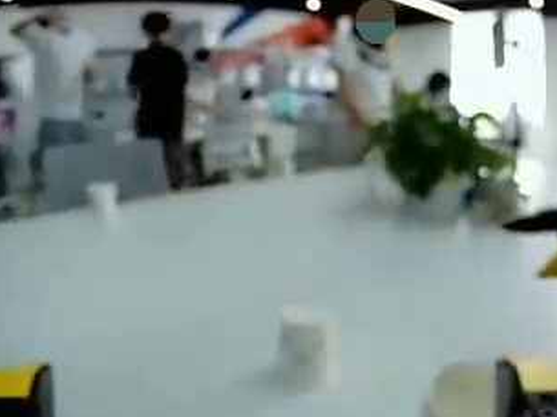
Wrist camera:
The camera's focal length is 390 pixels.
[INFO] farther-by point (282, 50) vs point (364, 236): 462.4 cm
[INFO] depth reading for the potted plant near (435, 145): 82.6 cm
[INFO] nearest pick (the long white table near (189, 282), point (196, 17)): The long white table near (189, 282)
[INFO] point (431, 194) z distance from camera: 92.5 cm
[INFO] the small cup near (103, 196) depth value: 92.9 cm
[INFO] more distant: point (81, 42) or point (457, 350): Point (81, 42)
